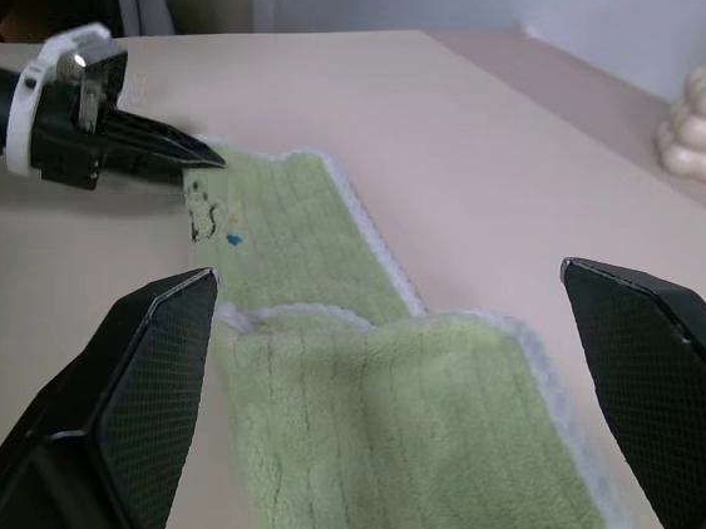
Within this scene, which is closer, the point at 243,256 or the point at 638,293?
the point at 638,293

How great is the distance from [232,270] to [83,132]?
115 mm

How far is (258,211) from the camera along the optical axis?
322 mm

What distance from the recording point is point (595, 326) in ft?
0.301

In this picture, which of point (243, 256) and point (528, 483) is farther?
point (243, 256)

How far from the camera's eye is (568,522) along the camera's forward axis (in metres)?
0.171

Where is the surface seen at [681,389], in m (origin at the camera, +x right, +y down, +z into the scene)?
(0.044, 0.017, 0.068)

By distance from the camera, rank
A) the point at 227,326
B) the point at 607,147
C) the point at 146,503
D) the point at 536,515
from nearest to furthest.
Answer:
the point at 146,503, the point at 536,515, the point at 227,326, the point at 607,147

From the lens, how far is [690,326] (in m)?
0.069

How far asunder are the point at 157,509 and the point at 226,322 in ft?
0.559

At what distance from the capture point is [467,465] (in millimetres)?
185

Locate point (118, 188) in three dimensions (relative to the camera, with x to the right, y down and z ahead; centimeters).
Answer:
(-15.6, -5.1, 32.5)

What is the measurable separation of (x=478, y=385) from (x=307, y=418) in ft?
0.233

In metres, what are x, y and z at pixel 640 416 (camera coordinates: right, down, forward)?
(0.044, 0.023, 0.077)

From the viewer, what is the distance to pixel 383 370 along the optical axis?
0.689 ft

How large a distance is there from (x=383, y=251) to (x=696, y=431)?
247mm

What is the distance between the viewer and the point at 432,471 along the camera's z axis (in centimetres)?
18.4

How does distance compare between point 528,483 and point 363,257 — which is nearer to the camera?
point 528,483

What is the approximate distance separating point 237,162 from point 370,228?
0.112 metres

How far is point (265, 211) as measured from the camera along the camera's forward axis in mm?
323

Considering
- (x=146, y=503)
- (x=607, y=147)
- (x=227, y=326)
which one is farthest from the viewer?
(x=607, y=147)

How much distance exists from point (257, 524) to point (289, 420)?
0.037 meters

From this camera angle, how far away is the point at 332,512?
17.6 cm
